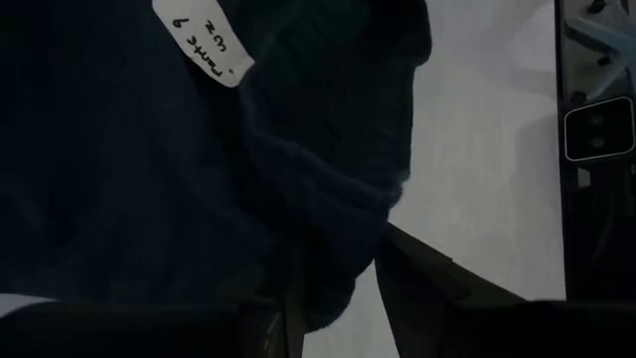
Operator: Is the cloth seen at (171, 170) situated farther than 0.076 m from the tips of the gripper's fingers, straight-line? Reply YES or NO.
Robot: YES
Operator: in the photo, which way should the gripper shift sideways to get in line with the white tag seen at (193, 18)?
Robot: left
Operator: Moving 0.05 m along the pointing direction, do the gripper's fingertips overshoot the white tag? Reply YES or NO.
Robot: NO
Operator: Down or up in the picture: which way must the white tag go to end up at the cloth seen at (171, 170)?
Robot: down
